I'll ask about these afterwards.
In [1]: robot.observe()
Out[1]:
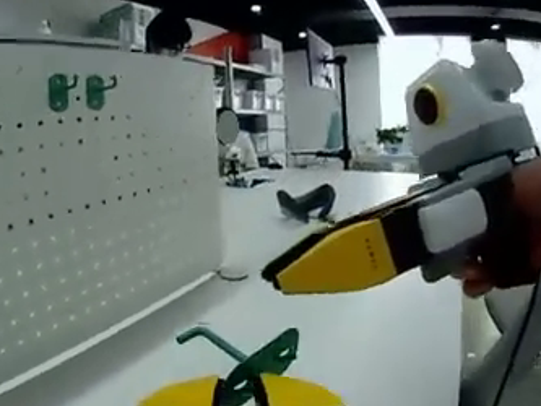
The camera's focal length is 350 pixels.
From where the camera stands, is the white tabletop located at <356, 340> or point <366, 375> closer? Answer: point <366, 375>
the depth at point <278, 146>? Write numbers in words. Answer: five hundred three centimetres
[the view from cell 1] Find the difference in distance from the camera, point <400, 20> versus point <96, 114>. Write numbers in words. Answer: four hundred twenty-five centimetres
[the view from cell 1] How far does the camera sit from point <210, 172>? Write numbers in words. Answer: fifty-eight centimetres
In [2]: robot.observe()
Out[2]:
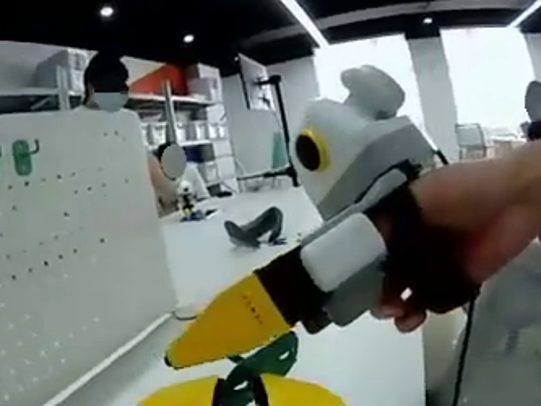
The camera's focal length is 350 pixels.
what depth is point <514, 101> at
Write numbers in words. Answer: four hundred twenty-one centimetres
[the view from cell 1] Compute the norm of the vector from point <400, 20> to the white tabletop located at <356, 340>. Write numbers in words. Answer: five hundred fifty-seven centimetres
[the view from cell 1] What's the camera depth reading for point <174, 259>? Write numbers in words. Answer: fifty-one centimetres
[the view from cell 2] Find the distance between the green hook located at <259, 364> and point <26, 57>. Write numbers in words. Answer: three hundred sixty-two centimetres
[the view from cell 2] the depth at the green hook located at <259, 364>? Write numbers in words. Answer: thirteen centimetres
